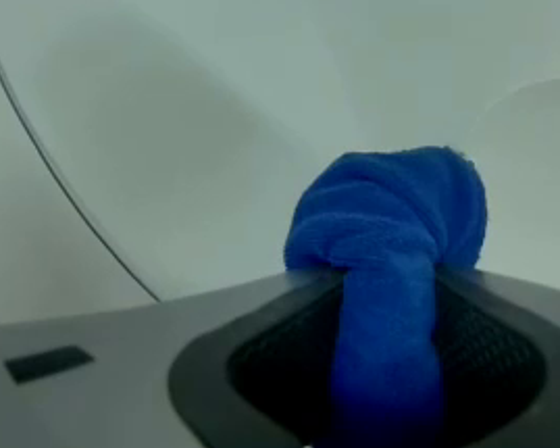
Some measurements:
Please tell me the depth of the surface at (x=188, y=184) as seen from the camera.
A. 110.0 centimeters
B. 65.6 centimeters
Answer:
B
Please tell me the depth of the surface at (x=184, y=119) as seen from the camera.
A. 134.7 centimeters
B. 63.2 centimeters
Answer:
B
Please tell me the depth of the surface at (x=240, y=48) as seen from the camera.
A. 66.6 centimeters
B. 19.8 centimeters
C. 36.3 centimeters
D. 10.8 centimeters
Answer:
A
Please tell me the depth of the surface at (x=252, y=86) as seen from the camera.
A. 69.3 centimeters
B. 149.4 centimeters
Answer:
A
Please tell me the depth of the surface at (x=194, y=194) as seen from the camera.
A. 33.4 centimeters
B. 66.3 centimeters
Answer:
B
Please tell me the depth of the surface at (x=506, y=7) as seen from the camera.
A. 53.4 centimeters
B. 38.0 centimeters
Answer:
B
